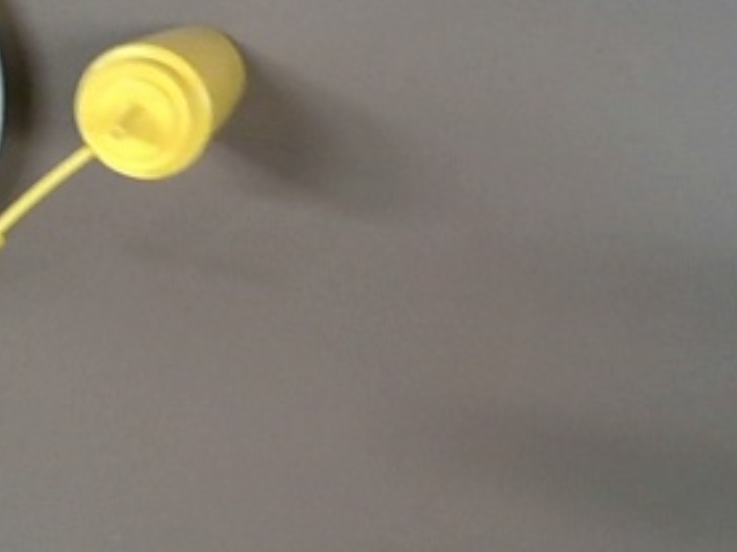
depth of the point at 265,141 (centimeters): 50
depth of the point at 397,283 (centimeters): 52
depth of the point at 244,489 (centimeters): 55
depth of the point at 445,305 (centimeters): 52
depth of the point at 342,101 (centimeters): 49
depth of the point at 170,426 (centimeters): 54
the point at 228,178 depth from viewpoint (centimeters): 50
